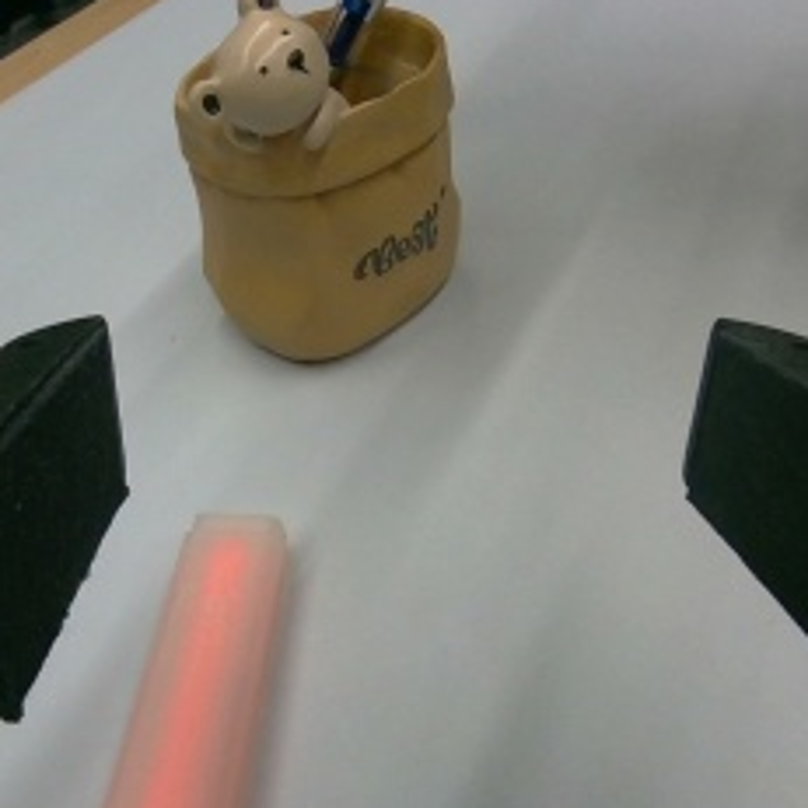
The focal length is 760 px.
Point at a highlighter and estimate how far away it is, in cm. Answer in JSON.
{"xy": [208, 680], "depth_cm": 16.4}
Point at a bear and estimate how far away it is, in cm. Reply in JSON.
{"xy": [264, 71], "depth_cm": 17.0}
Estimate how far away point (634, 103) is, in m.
0.318
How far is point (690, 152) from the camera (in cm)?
28.9
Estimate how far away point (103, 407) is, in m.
0.097
